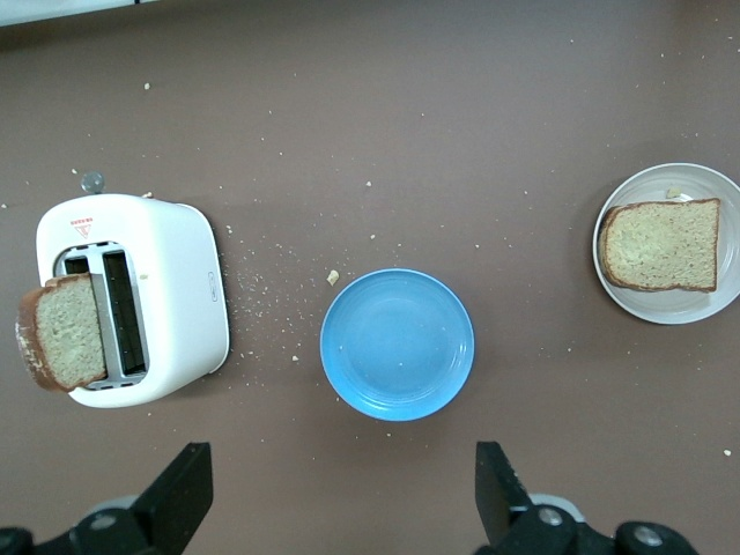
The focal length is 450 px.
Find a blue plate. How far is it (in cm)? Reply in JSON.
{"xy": [397, 330], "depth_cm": 59.0}
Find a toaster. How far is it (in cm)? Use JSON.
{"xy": [147, 251], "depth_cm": 44.9}
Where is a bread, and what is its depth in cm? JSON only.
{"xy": [58, 326], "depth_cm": 40.7}
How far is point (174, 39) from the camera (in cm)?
59.3
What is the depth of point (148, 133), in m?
0.602
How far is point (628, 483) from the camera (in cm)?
58.5
